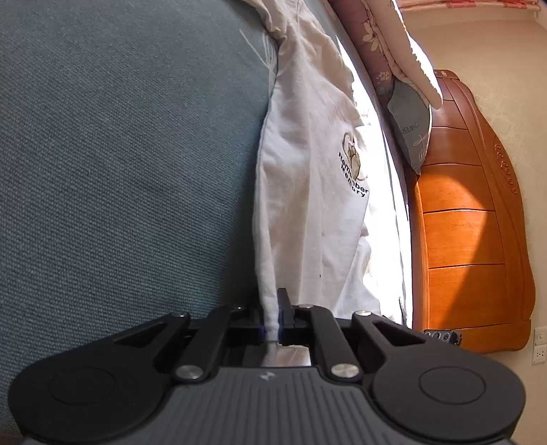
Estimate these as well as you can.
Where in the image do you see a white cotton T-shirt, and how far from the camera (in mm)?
<306, 191>, 164 mm
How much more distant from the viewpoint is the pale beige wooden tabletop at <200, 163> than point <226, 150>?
There isn't a pale beige wooden tabletop in this view.
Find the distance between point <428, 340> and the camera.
Close to 69 mm.
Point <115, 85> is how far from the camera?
The camera is 85 mm from point <115, 85>.
